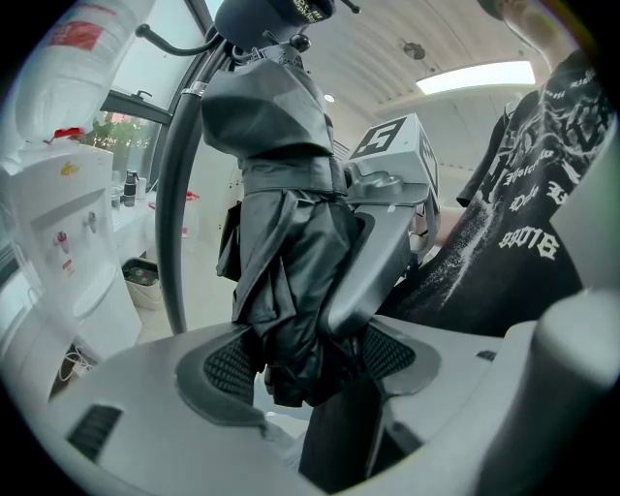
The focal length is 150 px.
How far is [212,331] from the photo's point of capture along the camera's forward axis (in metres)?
0.045

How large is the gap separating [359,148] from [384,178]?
0.050 metres

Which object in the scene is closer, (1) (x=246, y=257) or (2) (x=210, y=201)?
(1) (x=246, y=257)

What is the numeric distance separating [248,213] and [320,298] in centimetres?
6.5

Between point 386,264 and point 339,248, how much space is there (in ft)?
0.109

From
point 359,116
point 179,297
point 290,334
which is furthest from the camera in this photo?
point 359,116

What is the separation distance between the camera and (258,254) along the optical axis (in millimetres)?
75

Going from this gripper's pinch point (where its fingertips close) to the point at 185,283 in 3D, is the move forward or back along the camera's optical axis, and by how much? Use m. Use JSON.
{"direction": "forward", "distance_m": 0.721}

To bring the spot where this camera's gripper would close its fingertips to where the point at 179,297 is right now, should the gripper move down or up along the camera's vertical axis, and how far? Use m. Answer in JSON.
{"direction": "down", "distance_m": 0.061}

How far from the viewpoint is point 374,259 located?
0.290 ft

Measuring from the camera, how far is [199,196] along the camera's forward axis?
3.594 ft

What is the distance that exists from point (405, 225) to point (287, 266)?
90 millimetres

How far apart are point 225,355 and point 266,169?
0.300 feet

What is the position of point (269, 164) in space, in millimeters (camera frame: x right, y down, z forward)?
(-23, -49, 77)

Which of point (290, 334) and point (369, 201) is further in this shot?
point (369, 201)

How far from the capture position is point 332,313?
78 mm

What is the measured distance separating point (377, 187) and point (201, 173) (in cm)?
148.4

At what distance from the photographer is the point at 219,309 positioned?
82.7cm

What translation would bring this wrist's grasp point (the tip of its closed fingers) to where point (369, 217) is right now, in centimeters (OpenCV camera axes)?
(4.0, -7.8, 0.2)

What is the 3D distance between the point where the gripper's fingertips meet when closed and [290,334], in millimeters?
50

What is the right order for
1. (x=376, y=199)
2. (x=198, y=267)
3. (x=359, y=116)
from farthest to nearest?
1. (x=359, y=116)
2. (x=198, y=267)
3. (x=376, y=199)

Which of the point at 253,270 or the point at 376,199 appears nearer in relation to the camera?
the point at 253,270

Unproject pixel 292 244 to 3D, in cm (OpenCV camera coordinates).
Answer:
(-1.0, -0.2, 7.9)

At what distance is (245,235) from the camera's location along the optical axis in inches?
3.15

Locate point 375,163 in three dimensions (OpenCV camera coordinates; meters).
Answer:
(0.060, -0.077, 0.116)

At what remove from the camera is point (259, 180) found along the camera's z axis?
0.257 feet

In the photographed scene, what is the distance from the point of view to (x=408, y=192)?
4.16 inches
